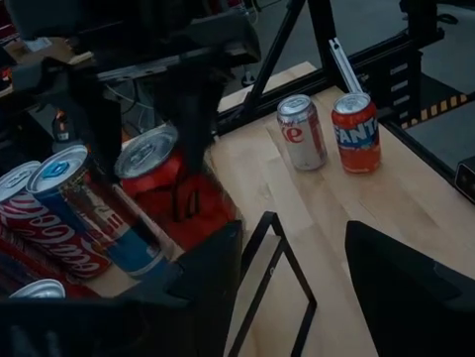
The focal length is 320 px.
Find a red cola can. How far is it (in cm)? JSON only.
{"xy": [18, 208], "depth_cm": 26.8}
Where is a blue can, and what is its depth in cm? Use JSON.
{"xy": [68, 186], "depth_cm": 23.7}
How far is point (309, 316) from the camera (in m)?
0.38
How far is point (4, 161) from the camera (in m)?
2.49
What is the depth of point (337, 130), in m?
0.48
